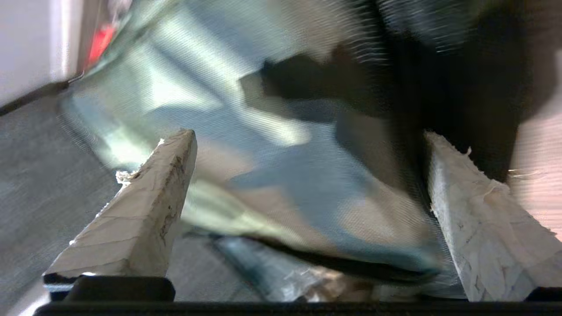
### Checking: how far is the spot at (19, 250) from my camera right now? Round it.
roughly 47cm

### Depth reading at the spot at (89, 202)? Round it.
roughly 54cm

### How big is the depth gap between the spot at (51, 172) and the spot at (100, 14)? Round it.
roughly 8cm

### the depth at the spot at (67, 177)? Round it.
roughly 52cm

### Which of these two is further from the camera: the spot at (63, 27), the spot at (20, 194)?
the spot at (20, 194)

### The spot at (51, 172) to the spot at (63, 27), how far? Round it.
roughly 26cm

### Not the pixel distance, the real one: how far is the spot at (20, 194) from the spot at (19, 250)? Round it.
roughly 9cm

